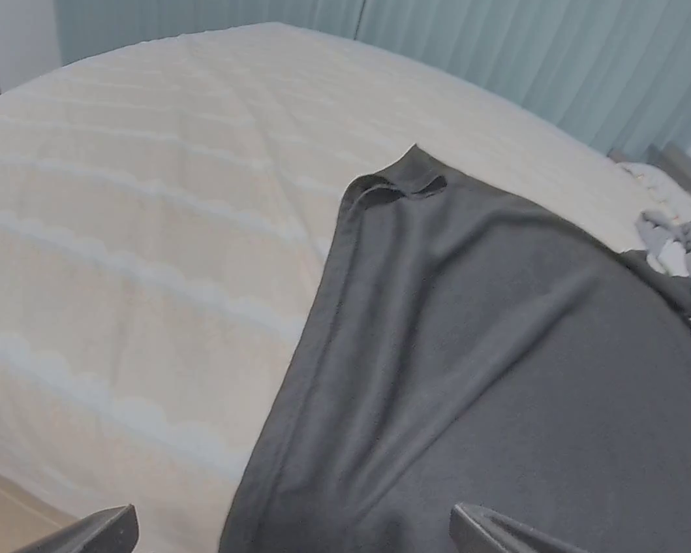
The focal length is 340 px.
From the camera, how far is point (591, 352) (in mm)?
249

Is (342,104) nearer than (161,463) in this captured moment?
No

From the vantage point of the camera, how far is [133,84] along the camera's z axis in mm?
394

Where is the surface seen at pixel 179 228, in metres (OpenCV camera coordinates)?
(-0.107, -0.035, 0.208)

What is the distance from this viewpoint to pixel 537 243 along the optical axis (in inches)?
13.23

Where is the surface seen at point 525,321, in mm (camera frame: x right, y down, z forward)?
(133, 28, 239)

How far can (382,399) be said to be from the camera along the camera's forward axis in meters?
0.155

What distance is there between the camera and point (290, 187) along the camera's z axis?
276 millimetres

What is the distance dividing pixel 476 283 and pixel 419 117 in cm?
38.6

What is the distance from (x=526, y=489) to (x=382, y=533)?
0.088 meters

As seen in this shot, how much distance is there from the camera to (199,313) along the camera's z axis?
168mm

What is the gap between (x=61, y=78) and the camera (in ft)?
1.278

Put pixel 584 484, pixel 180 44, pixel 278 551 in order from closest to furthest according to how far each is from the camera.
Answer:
pixel 278 551 < pixel 584 484 < pixel 180 44

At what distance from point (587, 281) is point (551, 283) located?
0.258ft

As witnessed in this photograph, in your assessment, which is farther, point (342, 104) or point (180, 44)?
point (180, 44)

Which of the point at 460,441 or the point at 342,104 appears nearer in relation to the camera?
the point at 460,441

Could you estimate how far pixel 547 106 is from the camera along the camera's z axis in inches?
56.34

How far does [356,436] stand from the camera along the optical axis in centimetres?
14.0

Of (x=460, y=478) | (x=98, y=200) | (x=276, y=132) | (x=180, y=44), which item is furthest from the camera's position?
(x=180, y=44)

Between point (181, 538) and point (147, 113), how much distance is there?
0.398 m

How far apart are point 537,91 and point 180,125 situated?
5.404ft

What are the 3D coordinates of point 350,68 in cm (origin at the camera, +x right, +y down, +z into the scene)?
(2.2, -43.9, 68.5)
